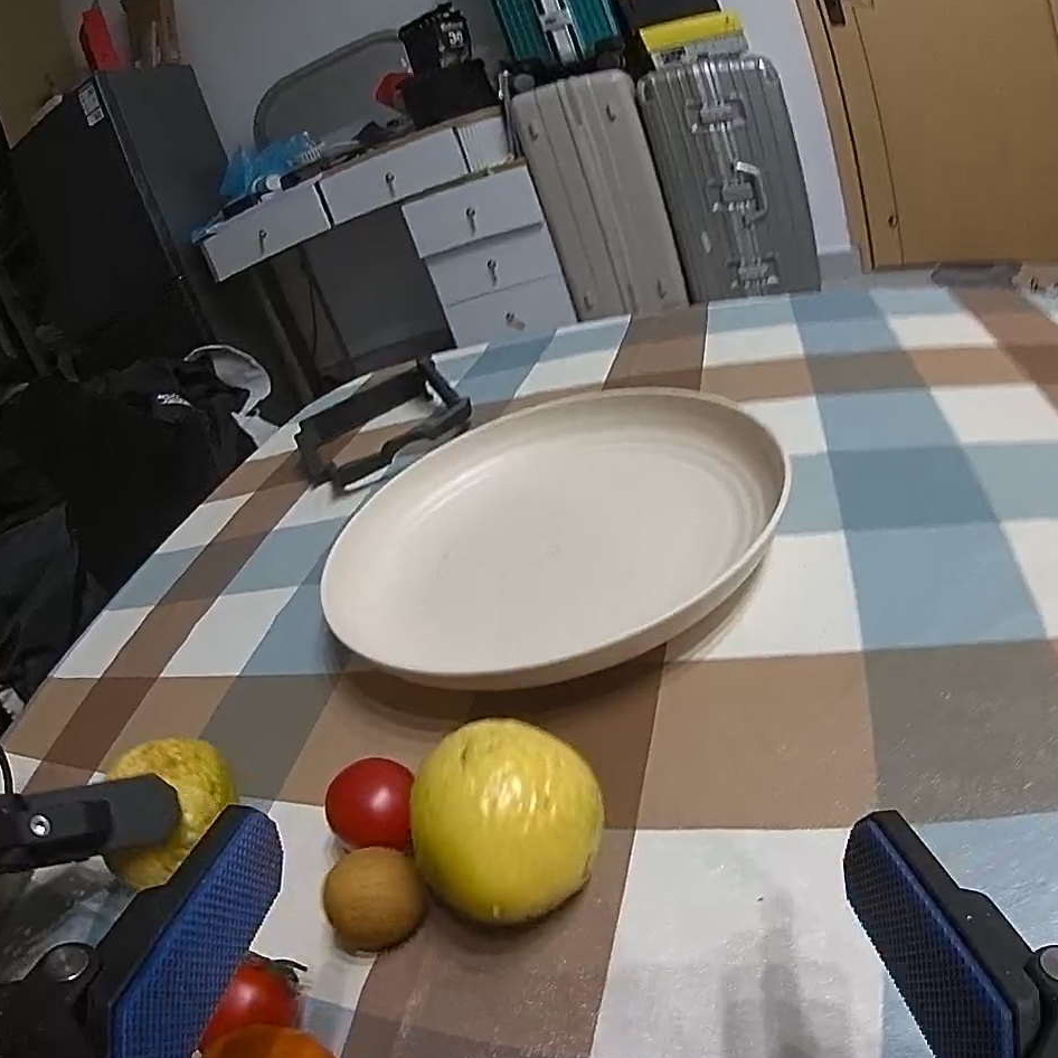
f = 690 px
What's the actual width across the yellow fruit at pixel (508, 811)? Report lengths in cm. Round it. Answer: 5
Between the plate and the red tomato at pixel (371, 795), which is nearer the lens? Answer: red tomato
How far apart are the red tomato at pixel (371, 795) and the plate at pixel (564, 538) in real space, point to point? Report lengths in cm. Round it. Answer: 15
